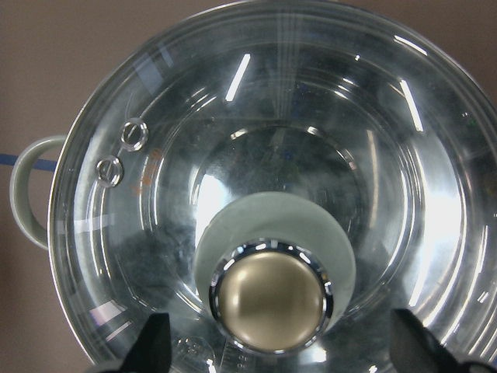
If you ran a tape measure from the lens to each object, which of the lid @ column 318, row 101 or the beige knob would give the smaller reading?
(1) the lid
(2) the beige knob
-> 2
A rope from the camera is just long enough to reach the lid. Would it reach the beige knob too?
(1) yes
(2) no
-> 1
